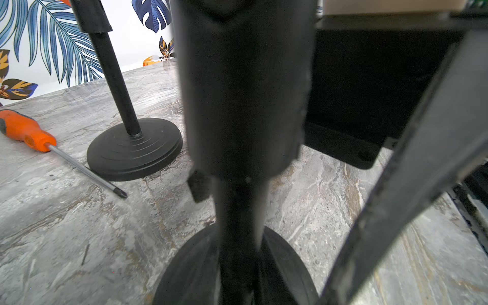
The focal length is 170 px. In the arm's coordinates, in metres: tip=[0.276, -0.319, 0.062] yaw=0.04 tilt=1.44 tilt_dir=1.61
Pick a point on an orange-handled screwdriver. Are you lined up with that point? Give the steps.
Orange-handled screwdriver: at (39, 143)
Going straight down, the gripper lands at: (238, 282)
Offset right in the picture ≈ -0.255 m
Offset up in the picture ≈ 0.129 m
Picture right, in the arm's axes = (cos(yaw), sin(yaw)) = (cos(0.04), sin(0.04)) = (0.999, 0.040)
Picture up, in the arm's axes = (-sin(yaw), cos(yaw)) = (-0.040, 0.999)
Move = offset right × picture right + offset up × picture up = -0.255 × (0.999, 0.040) + 0.129 × (-0.040, 0.999) = (-0.260, 0.119) m
Goal = tip + move = (0.276, -0.319) + (-0.260, 0.119) = (0.016, -0.200) m
Length of the move = √((-0.260)² + 0.119²) = 0.286 m
Lined up (within 0.02 m)? 0.286 ≥ 0.02, so no
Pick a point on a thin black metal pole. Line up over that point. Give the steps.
Thin black metal pole: at (100, 39)
Going straight down, the gripper lands at: (238, 282)
Offset right in the picture ≈ -0.133 m
Offset up in the picture ≈ 0.132 m
Picture right, in the arm's axes = (cos(yaw), sin(yaw)) = (cos(0.04), sin(0.04)) = (0.999, 0.040)
Picture up, in the arm's axes = (-sin(yaw), cos(yaw)) = (-0.040, 0.999)
Move = offset right × picture right + offset up × picture up = -0.133 × (0.999, 0.040) + 0.132 × (-0.040, 0.999) = (-0.138, 0.127) m
Goal = tip + move = (0.276, -0.319) + (-0.138, 0.127) = (0.138, -0.192) m
Length of the move = √((-0.138)² + 0.127²) = 0.188 m
Lined up already (within 0.02 m)? 0.188 ≥ 0.02, so no
